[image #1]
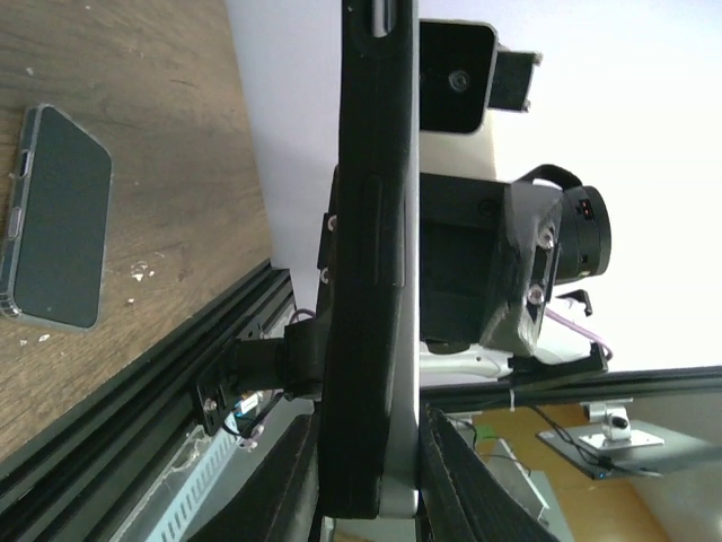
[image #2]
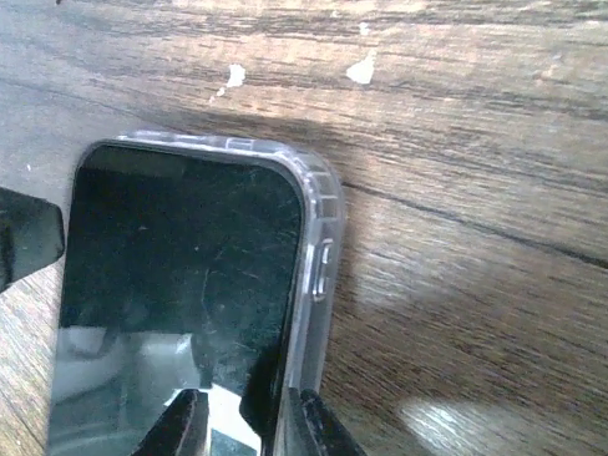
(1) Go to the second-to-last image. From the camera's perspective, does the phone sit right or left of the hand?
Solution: Left.
